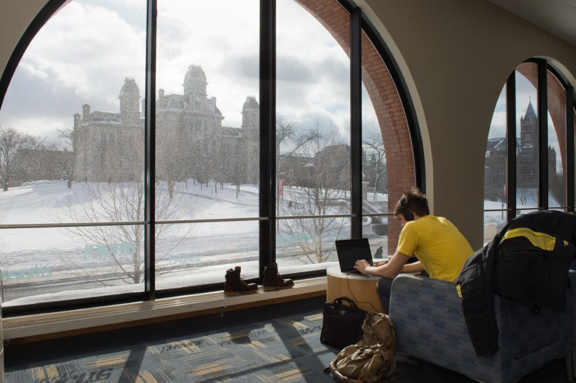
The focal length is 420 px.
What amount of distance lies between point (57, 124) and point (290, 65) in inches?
91.5

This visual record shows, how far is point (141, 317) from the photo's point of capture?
10.7ft

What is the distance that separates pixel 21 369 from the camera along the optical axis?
104 inches

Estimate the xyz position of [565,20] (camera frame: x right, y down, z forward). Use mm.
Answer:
(4300, -2644, 6398)

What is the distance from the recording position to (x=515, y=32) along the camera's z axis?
6.28 metres

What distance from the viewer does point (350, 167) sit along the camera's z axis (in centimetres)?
483

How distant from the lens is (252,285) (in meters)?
3.82

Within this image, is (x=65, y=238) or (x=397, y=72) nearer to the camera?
(x=65, y=238)

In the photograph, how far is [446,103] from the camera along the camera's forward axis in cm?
532

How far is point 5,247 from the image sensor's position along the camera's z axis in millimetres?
3081

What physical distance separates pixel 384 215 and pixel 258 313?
6.82ft

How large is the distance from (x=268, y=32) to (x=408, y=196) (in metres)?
2.36

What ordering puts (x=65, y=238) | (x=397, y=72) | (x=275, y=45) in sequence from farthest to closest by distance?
1. (x=397, y=72)
2. (x=275, y=45)
3. (x=65, y=238)

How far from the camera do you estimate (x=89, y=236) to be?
3398mm

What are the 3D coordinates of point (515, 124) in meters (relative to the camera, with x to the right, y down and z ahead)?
(3.70, -1.09, 6.71)

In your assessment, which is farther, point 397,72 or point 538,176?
point 538,176

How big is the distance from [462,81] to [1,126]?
5144mm

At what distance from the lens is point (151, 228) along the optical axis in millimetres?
3583

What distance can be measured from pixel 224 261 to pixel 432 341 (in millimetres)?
2211

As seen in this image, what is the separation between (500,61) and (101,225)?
5.73 m

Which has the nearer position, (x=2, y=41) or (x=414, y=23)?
(x=2, y=41)

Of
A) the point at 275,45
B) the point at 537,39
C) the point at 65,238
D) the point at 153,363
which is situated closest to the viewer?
the point at 153,363

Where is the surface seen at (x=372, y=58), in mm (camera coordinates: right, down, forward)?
(1050, -1647, 5167)
